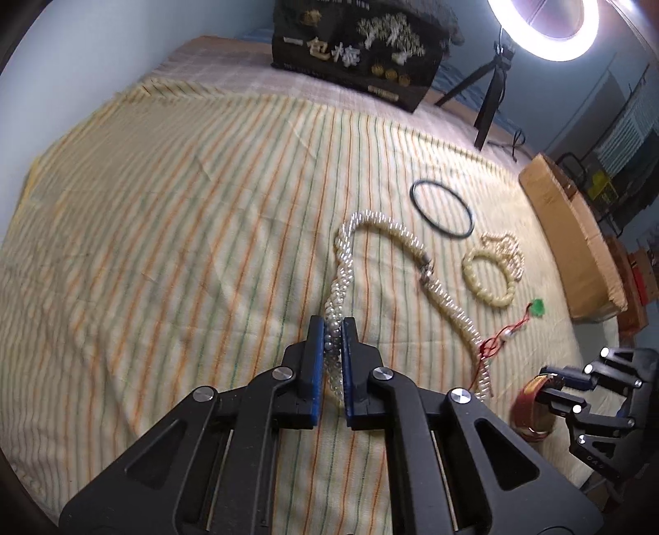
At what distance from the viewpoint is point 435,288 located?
0.536ft

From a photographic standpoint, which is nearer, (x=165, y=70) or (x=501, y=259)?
(x=501, y=259)

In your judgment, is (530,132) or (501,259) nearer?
(501,259)

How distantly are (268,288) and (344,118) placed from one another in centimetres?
20.9

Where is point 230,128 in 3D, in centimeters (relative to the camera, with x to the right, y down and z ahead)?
(-8.7, -11.4, 18.8)

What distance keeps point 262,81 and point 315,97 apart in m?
0.074

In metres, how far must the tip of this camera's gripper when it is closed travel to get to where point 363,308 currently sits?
0.024

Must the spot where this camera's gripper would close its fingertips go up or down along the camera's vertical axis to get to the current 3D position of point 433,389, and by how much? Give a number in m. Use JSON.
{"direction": "down", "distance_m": 0.043}

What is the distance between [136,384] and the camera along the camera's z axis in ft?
0.286

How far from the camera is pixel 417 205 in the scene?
0.662 ft

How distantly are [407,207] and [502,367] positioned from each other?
0.496ft

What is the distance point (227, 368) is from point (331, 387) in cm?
5.2

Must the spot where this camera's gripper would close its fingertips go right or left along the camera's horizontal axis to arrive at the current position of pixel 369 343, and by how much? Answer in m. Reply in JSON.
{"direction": "right", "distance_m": 0.022}

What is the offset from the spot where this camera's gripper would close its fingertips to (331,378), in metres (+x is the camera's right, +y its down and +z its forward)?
(0.001, 0.024, -0.014)

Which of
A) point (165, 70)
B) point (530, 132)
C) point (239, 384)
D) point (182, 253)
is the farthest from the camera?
point (530, 132)

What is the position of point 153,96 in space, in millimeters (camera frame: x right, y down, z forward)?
(-197, -182, 188)

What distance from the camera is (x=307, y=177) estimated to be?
0.594 feet

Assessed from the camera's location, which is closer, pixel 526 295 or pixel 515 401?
pixel 515 401

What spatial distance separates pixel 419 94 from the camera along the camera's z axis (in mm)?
292

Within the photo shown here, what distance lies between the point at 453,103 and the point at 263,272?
0.560 metres

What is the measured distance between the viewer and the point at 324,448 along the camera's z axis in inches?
3.97

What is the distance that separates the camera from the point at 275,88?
250 millimetres

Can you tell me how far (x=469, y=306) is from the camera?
0.166 m

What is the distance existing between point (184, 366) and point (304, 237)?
10.1 centimetres

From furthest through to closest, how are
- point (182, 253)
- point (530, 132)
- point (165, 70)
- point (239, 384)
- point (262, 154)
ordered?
point (530, 132) → point (165, 70) → point (262, 154) → point (182, 253) → point (239, 384)

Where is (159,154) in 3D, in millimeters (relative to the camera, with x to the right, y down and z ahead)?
(-134, -83, 154)

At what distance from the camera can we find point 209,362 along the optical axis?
107 mm
